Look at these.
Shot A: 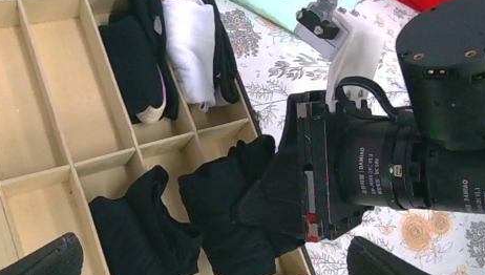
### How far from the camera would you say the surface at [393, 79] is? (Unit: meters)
0.605

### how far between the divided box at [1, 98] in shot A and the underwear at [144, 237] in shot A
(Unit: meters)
0.193

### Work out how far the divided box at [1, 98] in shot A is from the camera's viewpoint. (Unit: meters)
0.408

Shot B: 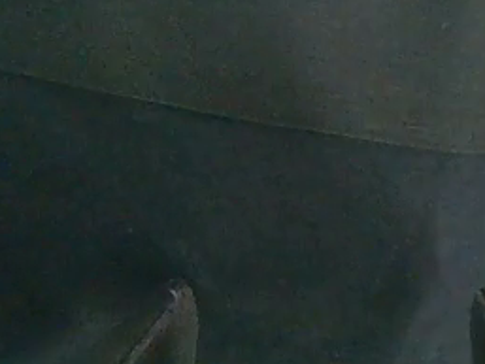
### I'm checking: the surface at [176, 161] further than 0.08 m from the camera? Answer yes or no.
Yes

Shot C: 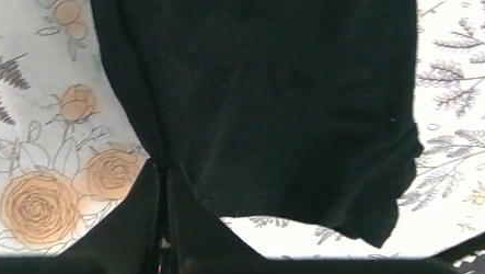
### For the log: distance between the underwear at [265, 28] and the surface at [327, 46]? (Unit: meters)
0.032

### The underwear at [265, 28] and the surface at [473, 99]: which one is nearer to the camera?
underwear at [265, 28]

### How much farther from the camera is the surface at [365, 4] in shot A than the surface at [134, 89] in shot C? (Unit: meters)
0.409

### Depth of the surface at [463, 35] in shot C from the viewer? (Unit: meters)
0.258

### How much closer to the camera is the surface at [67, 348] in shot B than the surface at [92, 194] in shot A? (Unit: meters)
0.260

